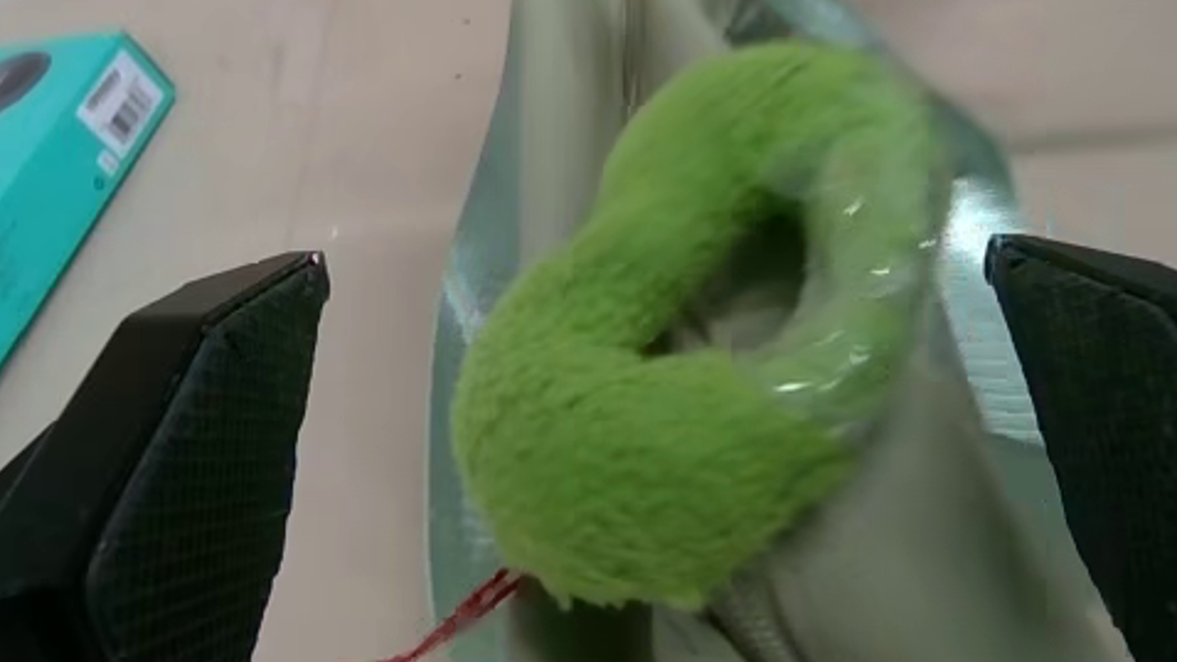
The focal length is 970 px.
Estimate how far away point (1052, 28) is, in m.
0.332
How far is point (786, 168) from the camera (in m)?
0.117
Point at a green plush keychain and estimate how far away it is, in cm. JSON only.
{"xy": [631, 471], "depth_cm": 9.8}
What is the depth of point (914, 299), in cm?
10.4
